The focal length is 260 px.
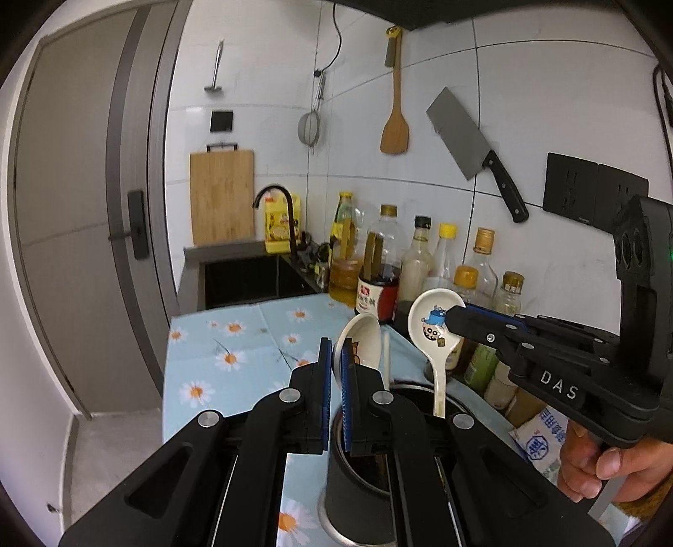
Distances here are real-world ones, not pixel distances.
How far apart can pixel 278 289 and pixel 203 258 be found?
336mm

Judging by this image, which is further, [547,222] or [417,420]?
[547,222]

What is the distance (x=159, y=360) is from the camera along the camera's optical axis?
102.4 centimetres

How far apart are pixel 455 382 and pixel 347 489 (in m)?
0.34

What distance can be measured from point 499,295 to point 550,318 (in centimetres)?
21.3

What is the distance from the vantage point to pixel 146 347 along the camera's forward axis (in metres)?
0.97

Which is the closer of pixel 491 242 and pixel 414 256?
pixel 491 242

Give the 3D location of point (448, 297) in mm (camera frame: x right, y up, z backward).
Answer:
(73, -11, -162)

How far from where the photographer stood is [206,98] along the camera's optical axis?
2.351ft

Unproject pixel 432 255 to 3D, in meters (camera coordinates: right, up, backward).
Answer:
(0.173, 0.048, -0.453)

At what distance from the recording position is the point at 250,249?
1006mm

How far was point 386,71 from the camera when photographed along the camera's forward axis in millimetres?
506

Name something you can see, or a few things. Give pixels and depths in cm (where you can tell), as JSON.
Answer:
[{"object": "dark utensil holder", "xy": [358, 492], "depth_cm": 11.1}, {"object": "bear spoon", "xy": [358, 347]}]

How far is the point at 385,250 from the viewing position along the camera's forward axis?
0.53 m

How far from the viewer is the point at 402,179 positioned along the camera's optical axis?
55.3 cm

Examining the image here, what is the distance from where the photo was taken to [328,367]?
0.322 ft

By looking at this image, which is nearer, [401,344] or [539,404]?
[539,404]

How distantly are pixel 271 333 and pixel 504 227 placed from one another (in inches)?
18.89
